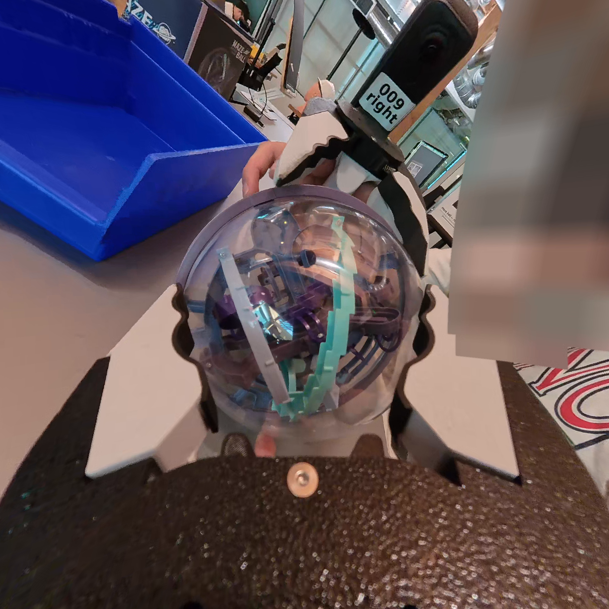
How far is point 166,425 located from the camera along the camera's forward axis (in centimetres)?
6.3

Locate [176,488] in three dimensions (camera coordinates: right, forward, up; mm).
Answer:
(-24, 49, -35)

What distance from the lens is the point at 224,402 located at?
0.133 meters

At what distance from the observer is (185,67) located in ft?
1.097

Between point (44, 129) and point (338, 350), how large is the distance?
0.350 metres

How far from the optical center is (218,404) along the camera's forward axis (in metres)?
0.136

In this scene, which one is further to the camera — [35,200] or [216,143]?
[216,143]

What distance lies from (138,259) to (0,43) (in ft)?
0.734

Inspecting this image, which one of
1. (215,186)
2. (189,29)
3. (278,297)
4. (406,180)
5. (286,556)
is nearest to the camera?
(286,556)

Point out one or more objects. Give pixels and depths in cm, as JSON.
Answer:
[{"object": "table", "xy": [59, 310], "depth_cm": 16.0}, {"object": "maze ball", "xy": [296, 316], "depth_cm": 11.3}]

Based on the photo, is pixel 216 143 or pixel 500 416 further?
pixel 216 143

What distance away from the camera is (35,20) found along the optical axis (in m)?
0.233

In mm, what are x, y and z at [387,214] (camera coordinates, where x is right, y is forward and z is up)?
(68, 209, 73)

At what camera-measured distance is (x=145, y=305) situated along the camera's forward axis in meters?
0.200

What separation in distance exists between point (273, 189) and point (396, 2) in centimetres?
701.2

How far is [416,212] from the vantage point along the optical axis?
185 mm

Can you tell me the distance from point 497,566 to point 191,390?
0.235 feet

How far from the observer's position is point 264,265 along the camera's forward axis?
11.8 cm
